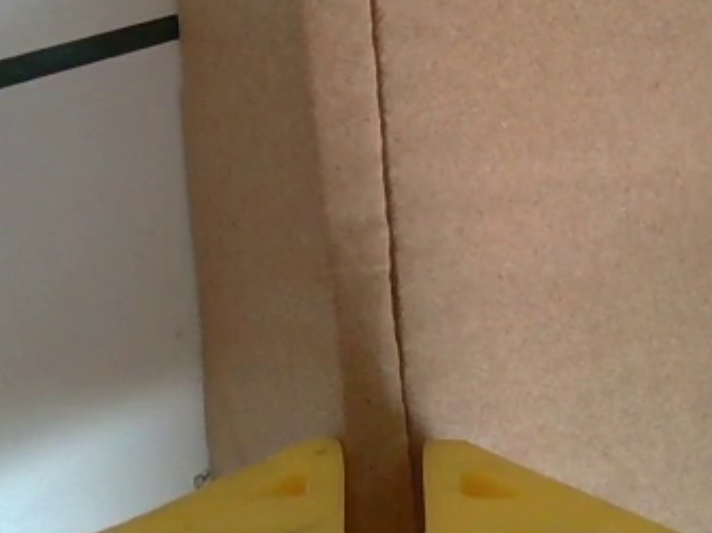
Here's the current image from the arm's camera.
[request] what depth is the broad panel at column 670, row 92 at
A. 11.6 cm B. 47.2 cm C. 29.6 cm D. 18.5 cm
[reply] A
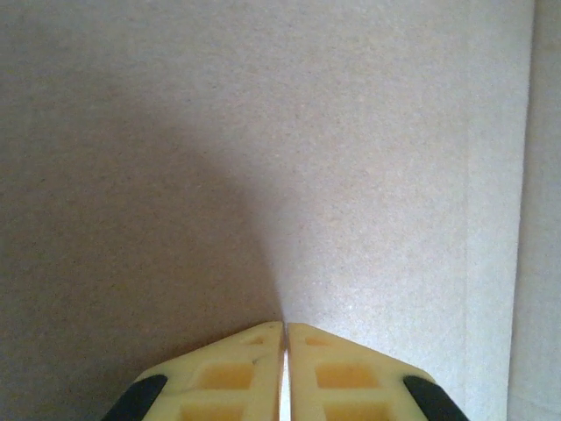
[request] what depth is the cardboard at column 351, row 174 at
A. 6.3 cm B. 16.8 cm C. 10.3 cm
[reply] C
